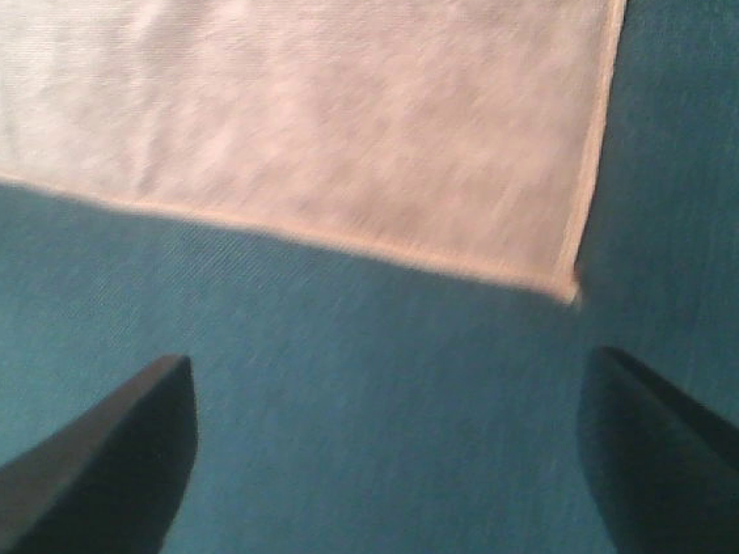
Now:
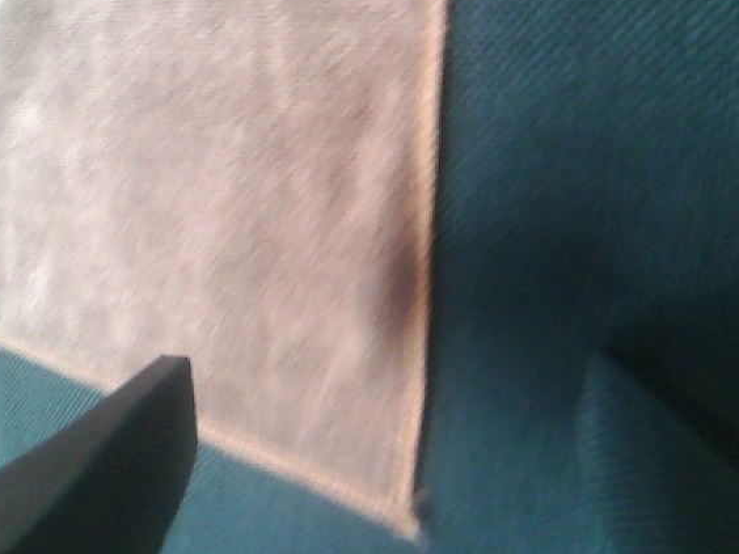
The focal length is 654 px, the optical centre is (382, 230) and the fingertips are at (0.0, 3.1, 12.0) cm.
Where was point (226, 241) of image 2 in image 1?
[427, 92]
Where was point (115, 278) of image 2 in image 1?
[305, 135]
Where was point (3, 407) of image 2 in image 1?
[158, 267]
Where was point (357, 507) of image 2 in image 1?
[522, 285]
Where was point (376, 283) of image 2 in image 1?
[563, 109]
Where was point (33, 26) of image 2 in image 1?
out of view
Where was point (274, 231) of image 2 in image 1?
[476, 79]
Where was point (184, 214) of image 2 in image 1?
[388, 75]
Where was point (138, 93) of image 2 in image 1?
out of view
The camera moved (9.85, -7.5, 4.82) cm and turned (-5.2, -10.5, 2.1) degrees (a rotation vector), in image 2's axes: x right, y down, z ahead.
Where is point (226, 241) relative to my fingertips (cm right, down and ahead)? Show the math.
In image 1: (427, 92)
Lens distortion: small
Corrected for the turn = (427, 92) rotated by (5.2, 10.5, -2.1) degrees = (546, 19)
Disparity in x = 546 − 226 = 320 px
Pixels from centre = 546 − 382 = 164 px
Depth = (focal length × move right − pixels from centre × move ahead) ÷ disparity = (654 × 9.85 − 164 × 4.82) ÷ 320 = (6441.9 − 790.48) ÷ 320 = 5651.42 ÷ 320 = 17.7 cm
Right of the camera = (x − centre x) × depth ÷ focal length = (226 − 382) × 17.7 ÷ 654 = -4.2 cm
Down from the camera = (y − centre y) × depth ÷ focal length = (241 − 230) × 17.7 ÷ 654 = 0.3 cm
Offset = (right, down, depth) − fingertips = (-4.2, 0.3, 17.7) − (0.0, 3.1, 12.0) = (-4.2, -2.8, 5.7) cm
Between the fingers? no
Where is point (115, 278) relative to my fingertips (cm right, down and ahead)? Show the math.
In image 1: (305, 135)
Lens distortion: small
Corrected for the turn = (305, 135) rotated by (5.2, 10.5, -2.1) degrees = (420, 75)
Disparity in x = 420 − 115 = 305 px
Pixels from centre = 420 − 382 = 38 px
Depth = (focal length × move right − pixels from centre × move ahead) ÷ disparity = (654 × 9.85 − 38 × 4.82) ÷ 305 = (6441.9 − 183.16) ÷ 305 = 6258.74 ÷ 305 = 20.5 cm
Right of the camera = (x − centre x) × depth ÷ focal length = (115 − 382) × 20.5 ÷ 654 = -8.4 cm
Down from the camera = (y − centre y) × depth ÷ focal length = (278 − 230) × 20.5 ÷ 654 = 1.5 cm
Offset = (right, down, depth) − fingertips = (-8.4, 1.5, 20.5) − (0.0, 3.1, 12.0) = (-8.4, -1.6, 8.5) cm
Between the fingers? no
